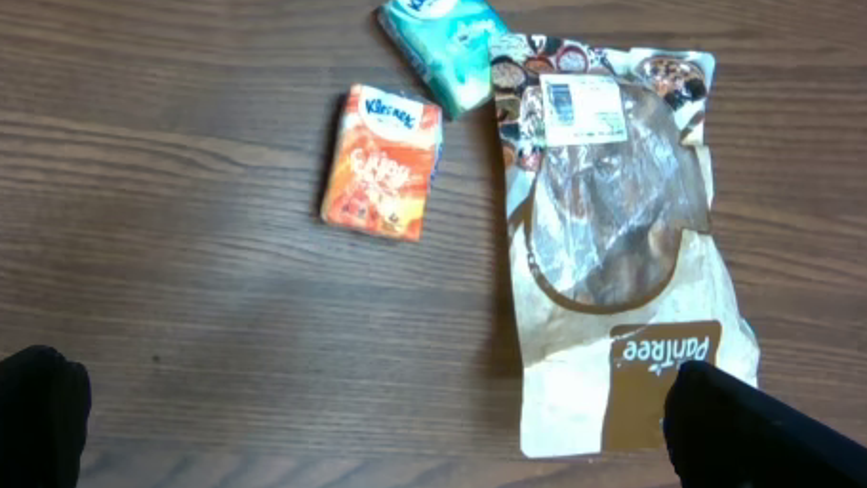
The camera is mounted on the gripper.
L/R of the teal packet located at (439,20) w.r.t. gripper - Right.
fingertip plane to the orange packet located at (389,143) - 22cm.
range to the teal packet located at (439,20) - 34cm.
